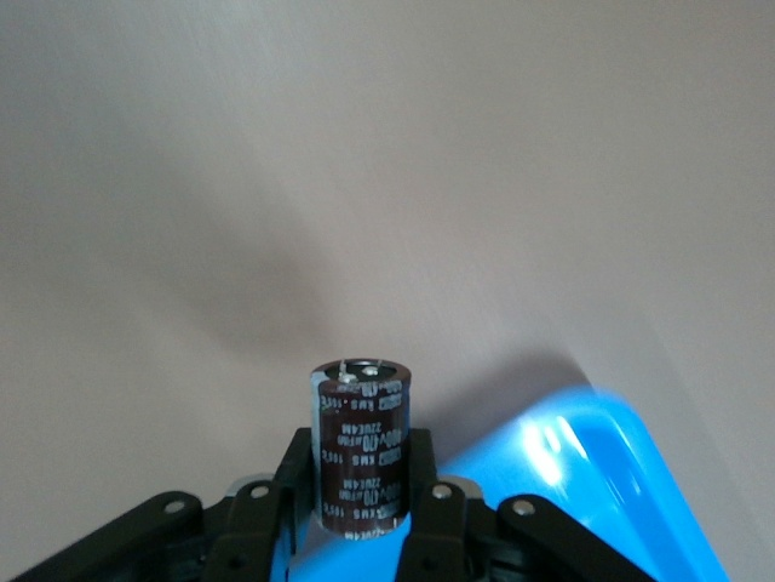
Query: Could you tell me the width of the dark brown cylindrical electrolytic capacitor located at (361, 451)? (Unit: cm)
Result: Around 2.8 centimeters, I'd say.
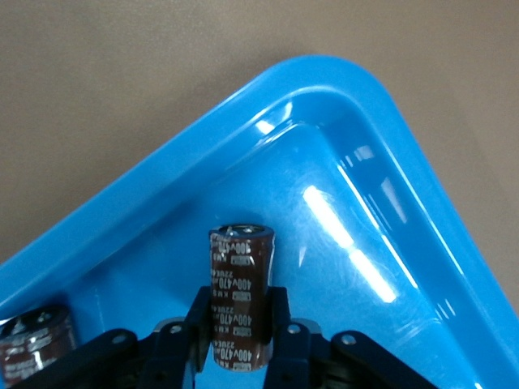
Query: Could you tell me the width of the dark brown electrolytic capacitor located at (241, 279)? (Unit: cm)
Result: Around 2.4 centimeters, I'd say.
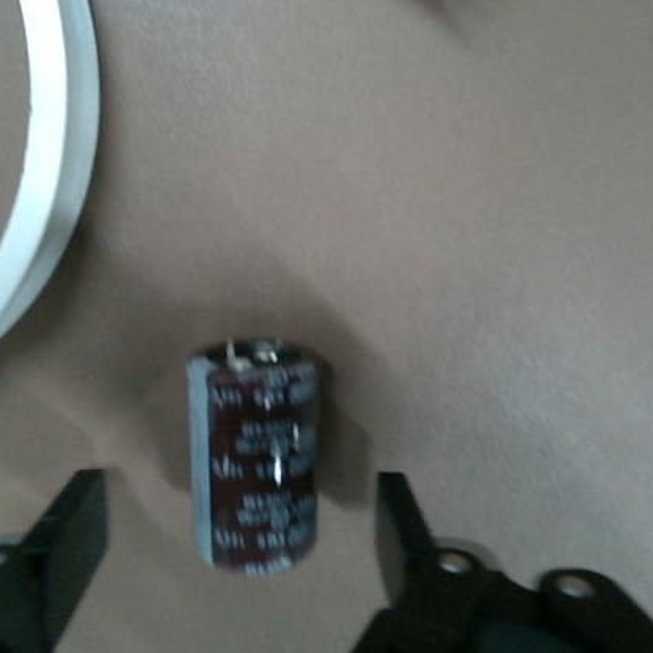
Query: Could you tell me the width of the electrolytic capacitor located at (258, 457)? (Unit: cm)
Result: Around 2.8 centimeters, I'd say.
